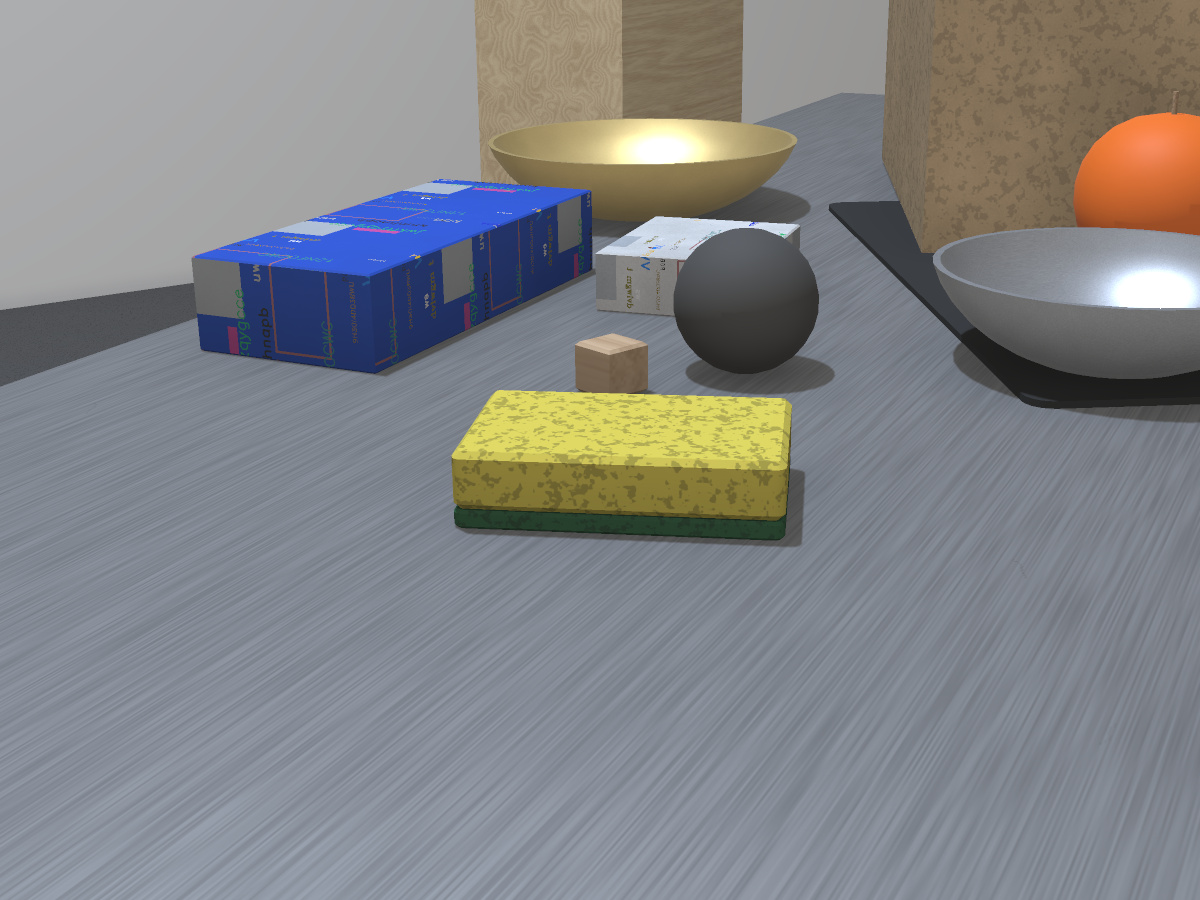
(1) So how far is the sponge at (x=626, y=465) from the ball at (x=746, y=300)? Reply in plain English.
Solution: Around 5.9 in, point to point.
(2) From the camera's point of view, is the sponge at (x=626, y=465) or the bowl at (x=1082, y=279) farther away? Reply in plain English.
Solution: That would be the bowl.
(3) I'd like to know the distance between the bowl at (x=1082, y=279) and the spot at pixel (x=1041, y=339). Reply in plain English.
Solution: Approximately 4.4 in.
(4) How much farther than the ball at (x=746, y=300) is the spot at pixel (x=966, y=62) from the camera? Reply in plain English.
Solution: Roughly 7.4 in farther from the camera.
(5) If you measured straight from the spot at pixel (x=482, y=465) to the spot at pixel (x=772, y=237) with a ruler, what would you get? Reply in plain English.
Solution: Looks like 7.5 in.
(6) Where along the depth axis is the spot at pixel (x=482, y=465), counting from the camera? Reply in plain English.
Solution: 18.6 in, roughly.
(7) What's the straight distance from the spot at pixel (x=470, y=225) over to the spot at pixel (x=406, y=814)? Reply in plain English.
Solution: Around 16.4 in.
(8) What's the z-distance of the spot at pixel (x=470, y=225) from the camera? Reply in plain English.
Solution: That's 27.9 in.
